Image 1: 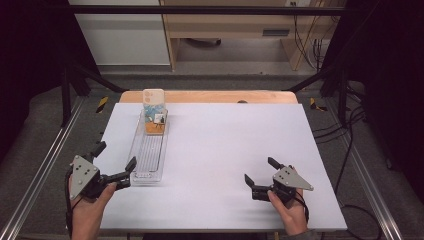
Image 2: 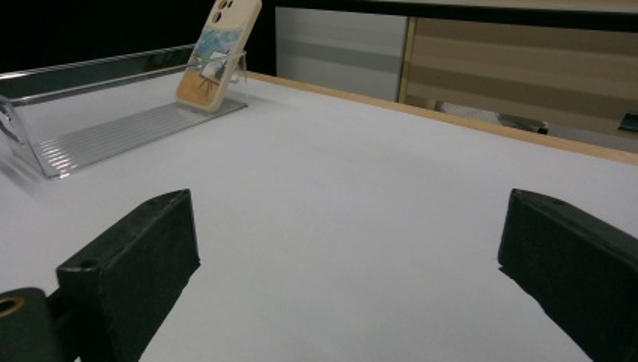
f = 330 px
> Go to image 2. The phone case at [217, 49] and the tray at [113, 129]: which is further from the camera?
The phone case.
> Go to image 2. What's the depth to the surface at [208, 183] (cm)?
~29.2 centimetres.
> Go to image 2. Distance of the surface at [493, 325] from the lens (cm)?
~17.5 centimetres.
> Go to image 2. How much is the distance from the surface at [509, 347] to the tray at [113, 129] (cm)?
~39.7 centimetres.
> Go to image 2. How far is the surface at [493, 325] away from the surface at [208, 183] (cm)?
~23.8 centimetres.
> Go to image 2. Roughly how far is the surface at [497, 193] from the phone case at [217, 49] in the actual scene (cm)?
~37.4 centimetres.
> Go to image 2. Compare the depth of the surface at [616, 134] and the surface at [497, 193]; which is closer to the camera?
The surface at [497, 193].
